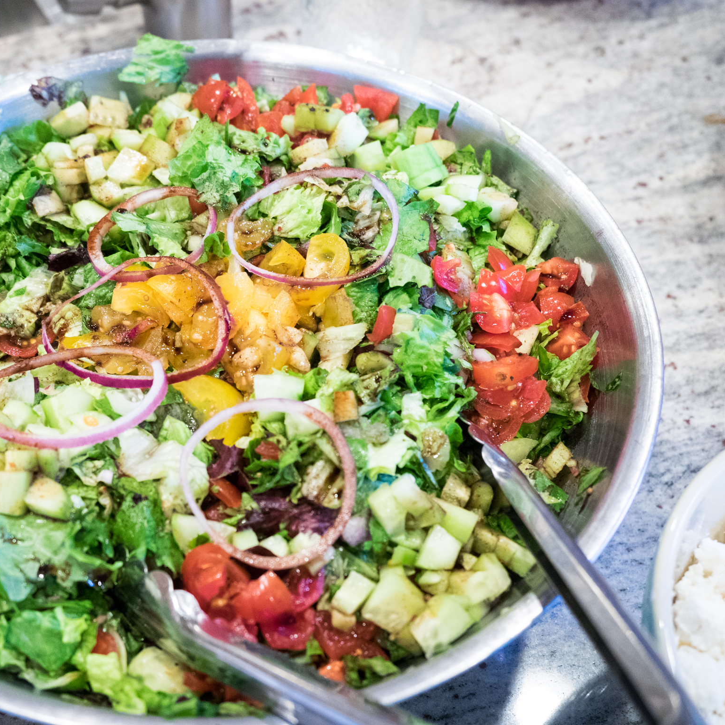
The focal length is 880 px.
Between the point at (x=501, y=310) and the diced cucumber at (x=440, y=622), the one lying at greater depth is the point at (x=501, y=310).
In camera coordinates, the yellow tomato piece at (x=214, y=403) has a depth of 33.0 cm.
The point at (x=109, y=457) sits 32.1 cm from the camera.
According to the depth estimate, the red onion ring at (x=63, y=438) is 31.6 cm from the camera.
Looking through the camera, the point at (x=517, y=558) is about 30.3 cm away.
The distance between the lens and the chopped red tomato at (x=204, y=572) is 29.6 cm.
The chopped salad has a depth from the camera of 33.4 cm.
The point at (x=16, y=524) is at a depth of 30.3 cm.
